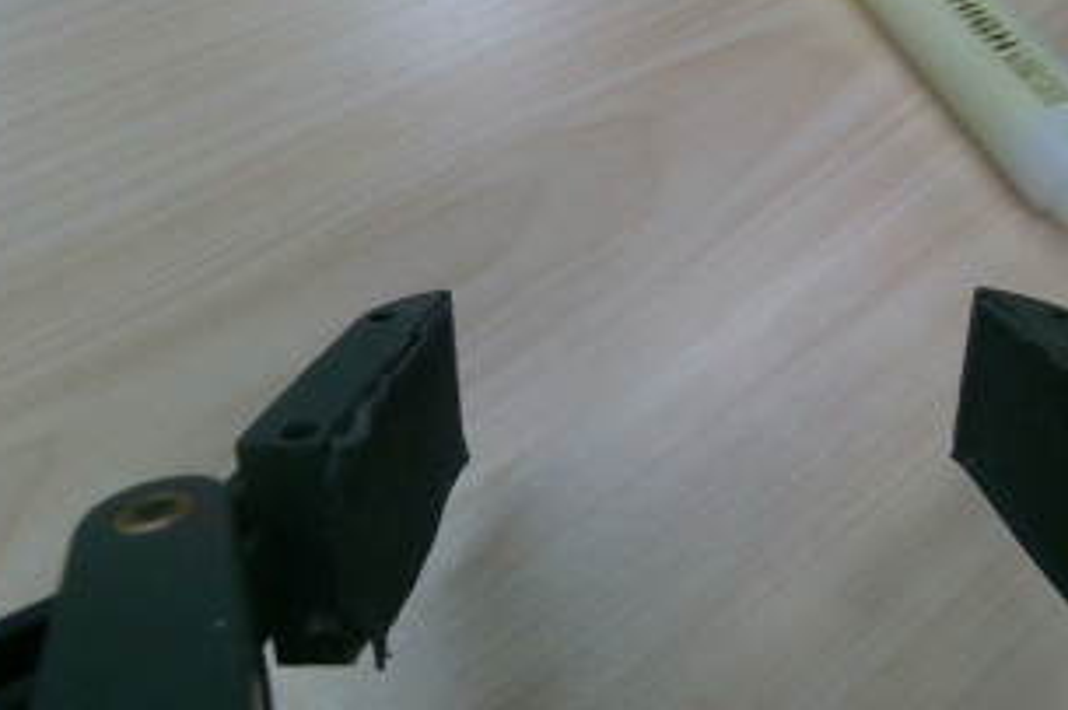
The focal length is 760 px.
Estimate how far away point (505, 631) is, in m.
0.12
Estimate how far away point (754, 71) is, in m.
0.18
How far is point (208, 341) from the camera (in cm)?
14.1
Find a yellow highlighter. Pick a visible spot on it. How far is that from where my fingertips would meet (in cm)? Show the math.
Where the fingertips would meet: pixel (702, 341), depth ≈ 11.4 cm
Yellow highlighter: pixel (968, 40), depth ≈ 16.7 cm
Ahead = object depth - fingertip depth = 16.7 - 11.4 = 5.3 cm
Right of the fingertips ≈ 6.3 cm
Down from the fingertips ≈ -6.3 cm
Straight-line distance = √(ahead² + right² + down²) = √(5.3² + 6.3² + (-6.3)²) = 10.4 cm
